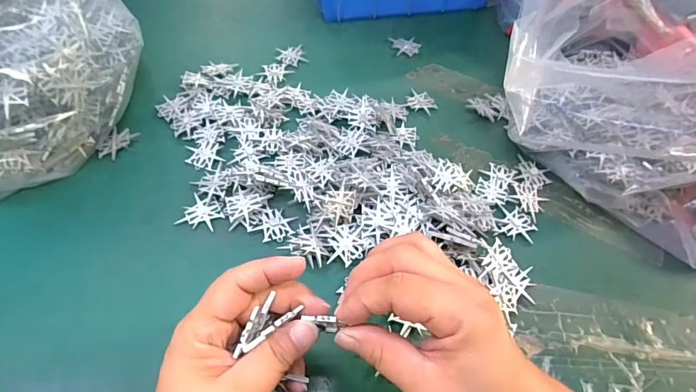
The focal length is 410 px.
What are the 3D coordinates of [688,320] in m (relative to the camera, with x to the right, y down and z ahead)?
(0.273, 0.100, 0.327)

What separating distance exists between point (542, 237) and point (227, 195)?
0.278m

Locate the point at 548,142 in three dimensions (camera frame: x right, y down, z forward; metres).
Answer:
(0.191, -0.051, 0.388)

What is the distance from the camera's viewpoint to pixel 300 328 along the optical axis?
22.6 centimetres

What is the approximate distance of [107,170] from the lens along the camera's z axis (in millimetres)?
378

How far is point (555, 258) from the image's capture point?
35.2cm

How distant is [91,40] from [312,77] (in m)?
0.211

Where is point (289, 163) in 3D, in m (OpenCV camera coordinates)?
(-0.054, -0.031, 0.381)

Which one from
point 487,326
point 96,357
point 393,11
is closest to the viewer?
point 487,326

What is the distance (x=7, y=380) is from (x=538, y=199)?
44.0 centimetres

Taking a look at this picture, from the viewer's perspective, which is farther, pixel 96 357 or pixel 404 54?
pixel 404 54

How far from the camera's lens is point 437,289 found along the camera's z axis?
201 millimetres

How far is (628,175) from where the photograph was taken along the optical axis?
36.7cm

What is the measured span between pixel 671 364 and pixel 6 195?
0.560 m

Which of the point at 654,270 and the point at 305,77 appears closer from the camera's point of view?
the point at 654,270

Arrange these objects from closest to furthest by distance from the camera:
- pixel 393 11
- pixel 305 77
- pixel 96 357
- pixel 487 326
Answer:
pixel 487 326, pixel 96 357, pixel 305 77, pixel 393 11

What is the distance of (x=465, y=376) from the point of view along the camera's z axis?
0.193 m

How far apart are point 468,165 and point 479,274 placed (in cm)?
12.1

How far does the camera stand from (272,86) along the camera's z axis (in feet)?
1.449

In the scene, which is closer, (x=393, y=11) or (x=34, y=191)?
(x=34, y=191)

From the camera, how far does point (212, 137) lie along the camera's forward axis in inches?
15.61

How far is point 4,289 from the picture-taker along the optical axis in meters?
0.311

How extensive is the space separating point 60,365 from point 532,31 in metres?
0.437
